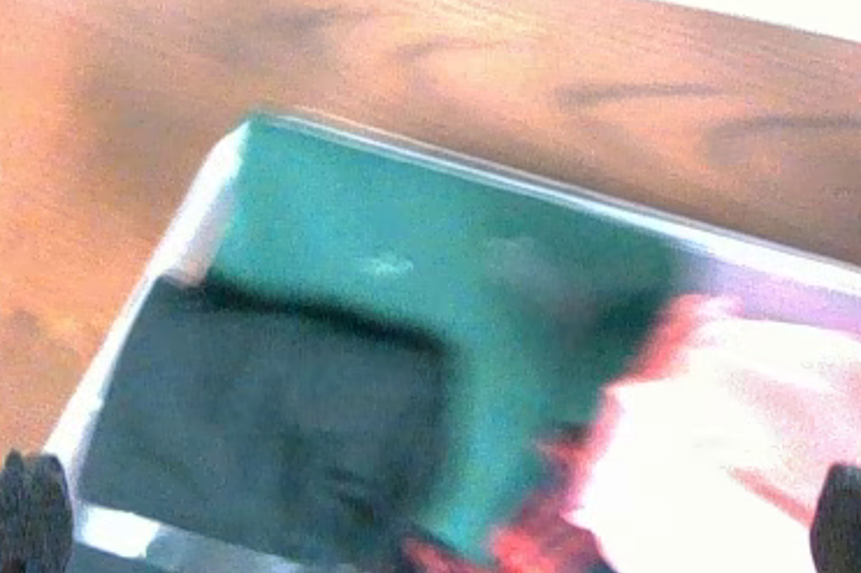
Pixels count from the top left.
hmm, the pink garment seen at (x=760, y=400)... left of my hand or right?
From what I can see, right.

Are my finger tips less than 50cm off from the green garment seen at (x=388, y=237)?
Yes

Along the gripper's axis, how far is the pink garment seen at (x=760, y=400) ahead of the jaws, in centimetres? Round it.
Close to 14cm.

how far left or right do the fingers have to go to be in line with the dark garment seen at (x=265, y=434)
(Unit: centimetres) Round it.
It's 6cm left.

What's the forward offset of the dark garment seen at (x=265, y=434) from the fingertips along the tool axis, in centimetres? Round it.
Roughly 13cm.

